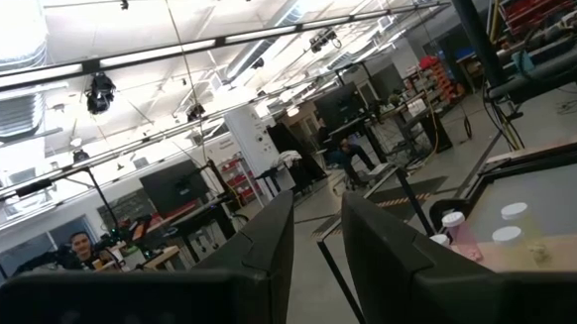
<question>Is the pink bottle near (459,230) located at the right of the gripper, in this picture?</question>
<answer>yes</answer>
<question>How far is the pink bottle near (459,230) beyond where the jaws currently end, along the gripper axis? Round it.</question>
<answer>Around 0.26 metres to go.</answer>
